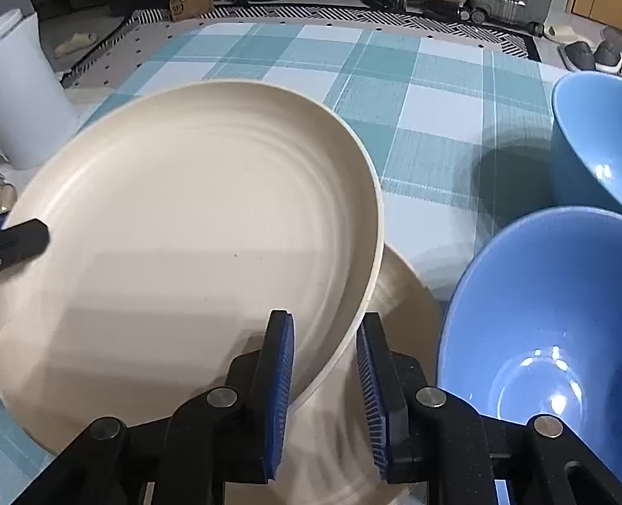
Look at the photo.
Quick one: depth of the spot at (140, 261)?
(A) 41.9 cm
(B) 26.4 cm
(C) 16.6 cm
C
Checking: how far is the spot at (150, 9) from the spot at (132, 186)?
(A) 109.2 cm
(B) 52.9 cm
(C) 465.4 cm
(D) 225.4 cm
D
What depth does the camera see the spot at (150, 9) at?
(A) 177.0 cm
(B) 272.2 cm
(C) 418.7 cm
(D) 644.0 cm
A
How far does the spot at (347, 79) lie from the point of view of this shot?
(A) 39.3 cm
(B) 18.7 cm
A
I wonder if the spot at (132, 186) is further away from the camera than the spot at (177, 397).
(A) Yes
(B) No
A
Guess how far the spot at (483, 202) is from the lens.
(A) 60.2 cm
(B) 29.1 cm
B
